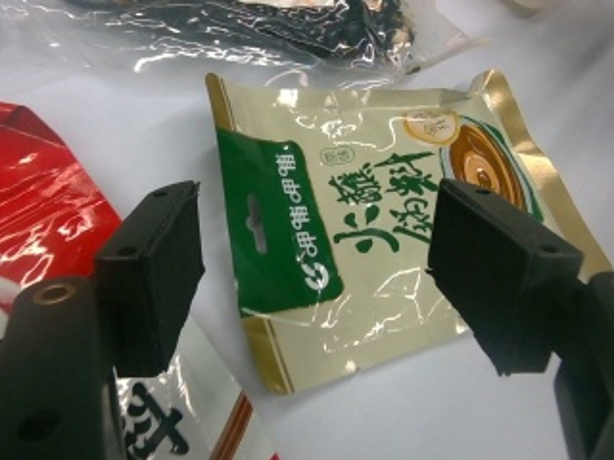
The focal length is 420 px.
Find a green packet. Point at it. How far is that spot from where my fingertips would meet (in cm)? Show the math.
Where the fingertips would meet: pixel (307, 212), depth ≈ 10.8 cm
Green packet: pixel (338, 158), depth ≈ 20.1 cm
Ahead = object depth − fingertip depth = 20.1 − 10.8 = 9.3 cm
Right of the fingertips ≈ 1.9 cm
Down from the fingertips ≈ -3.0 cm
Total distance = √(ahead² + right² + down²) = √(9.3² + 1.9² + (-3.0)²) = 10.0 cm
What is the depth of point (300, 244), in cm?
17.5
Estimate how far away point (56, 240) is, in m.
0.137
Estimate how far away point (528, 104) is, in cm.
26.5
